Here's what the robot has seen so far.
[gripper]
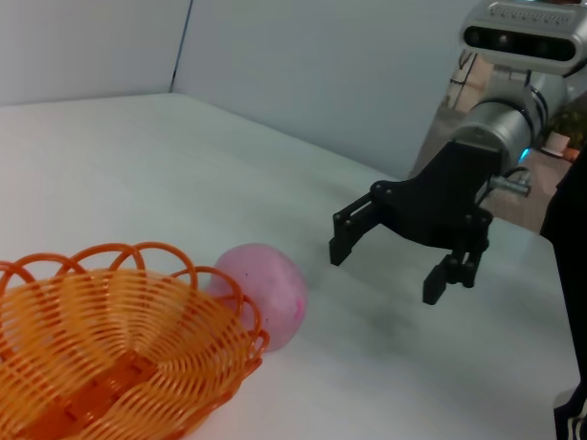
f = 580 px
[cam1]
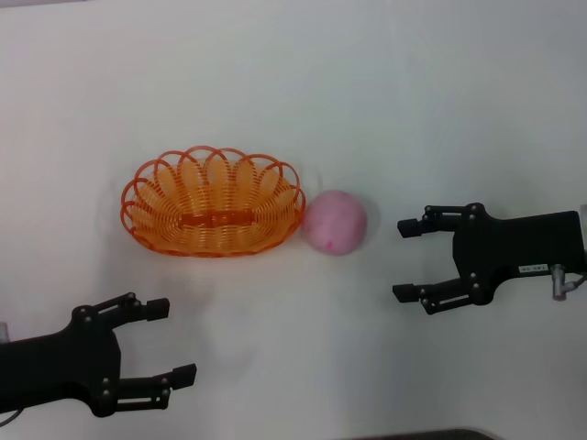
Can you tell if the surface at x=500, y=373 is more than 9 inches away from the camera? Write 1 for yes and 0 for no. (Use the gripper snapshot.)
1
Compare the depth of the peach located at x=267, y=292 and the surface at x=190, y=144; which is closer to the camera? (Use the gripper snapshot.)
the peach located at x=267, y=292
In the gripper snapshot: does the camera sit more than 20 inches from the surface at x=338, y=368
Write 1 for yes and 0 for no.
0
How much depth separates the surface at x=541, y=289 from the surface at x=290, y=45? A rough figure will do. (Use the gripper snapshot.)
9 inches
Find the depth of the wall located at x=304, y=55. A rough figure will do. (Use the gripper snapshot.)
31 inches
